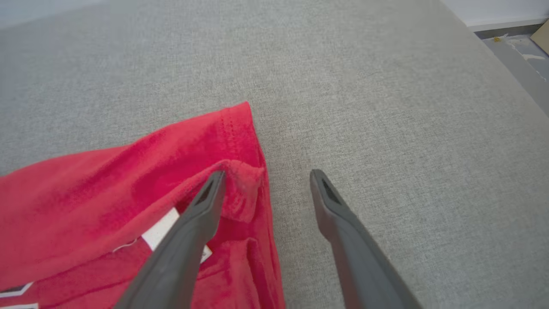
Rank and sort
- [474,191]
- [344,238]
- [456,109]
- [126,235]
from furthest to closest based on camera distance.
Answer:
[456,109]
[474,191]
[126,235]
[344,238]

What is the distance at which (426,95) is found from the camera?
17.0 centimetres

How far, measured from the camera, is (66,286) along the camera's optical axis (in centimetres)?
11.3

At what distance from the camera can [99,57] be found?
19.8cm

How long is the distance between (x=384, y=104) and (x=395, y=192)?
0.07 meters

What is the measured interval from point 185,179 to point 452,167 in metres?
0.18

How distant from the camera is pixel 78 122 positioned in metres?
0.16

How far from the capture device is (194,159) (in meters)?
0.13

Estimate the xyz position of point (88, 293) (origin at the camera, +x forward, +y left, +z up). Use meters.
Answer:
(0.113, 0.104, -0.068)

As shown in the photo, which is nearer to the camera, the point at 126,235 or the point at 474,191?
the point at 126,235

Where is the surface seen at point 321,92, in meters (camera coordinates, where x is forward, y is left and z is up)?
(0.169, -0.037, 0.064)

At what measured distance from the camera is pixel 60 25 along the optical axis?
0.773 feet

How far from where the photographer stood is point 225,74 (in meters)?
0.18

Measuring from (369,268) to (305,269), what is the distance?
0.227 ft

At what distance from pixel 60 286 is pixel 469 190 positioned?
25.9 cm

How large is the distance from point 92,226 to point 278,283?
0.11m

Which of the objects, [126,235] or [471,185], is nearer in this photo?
[126,235]

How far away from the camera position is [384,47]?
19.3cm

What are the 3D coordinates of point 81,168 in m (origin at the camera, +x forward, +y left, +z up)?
(0.126, 0.119, 0.002)

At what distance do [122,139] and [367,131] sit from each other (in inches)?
7.15

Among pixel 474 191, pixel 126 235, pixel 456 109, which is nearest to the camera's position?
pixel 126 235

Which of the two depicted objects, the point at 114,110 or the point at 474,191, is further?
the point at 114,110

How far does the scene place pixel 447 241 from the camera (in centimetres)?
12.8
